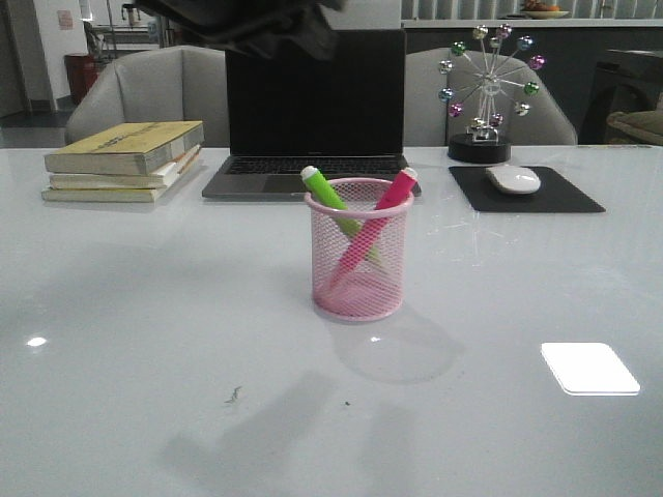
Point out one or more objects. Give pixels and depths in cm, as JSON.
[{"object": "pink highlighter pen", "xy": [392, 196], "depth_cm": 41.4}, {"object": "middle white book", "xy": [65, 181], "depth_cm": 69.7}, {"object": "pink mesh pen holder", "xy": [359, 259], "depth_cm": 40.1}, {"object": "grey laptop computer", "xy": [333, 104], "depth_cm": 86.6}, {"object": "ferris wheel desk toy", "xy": [484, 67], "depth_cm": 112.3}]
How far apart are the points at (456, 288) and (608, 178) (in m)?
0.460
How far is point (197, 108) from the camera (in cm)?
123.6
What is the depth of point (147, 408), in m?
0.336
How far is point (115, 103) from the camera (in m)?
1.176
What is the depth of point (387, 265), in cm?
41.1
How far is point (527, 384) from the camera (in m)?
0.355
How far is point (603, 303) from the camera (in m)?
0.451
